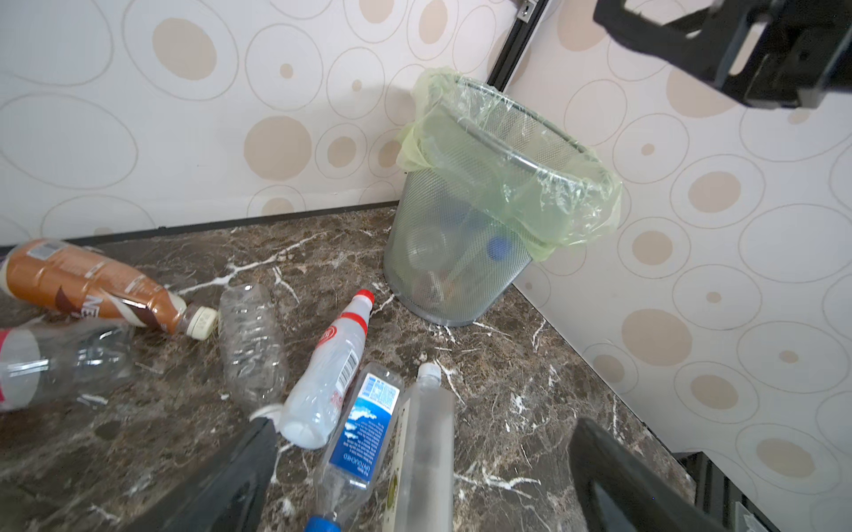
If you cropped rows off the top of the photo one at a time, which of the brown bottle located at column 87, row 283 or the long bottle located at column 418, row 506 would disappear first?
the brown bottle

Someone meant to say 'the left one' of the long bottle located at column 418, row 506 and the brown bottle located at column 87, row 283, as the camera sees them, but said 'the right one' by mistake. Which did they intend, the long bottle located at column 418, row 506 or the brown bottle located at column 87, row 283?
the brown bottle

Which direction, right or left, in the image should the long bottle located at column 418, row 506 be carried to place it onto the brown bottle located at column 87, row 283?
left

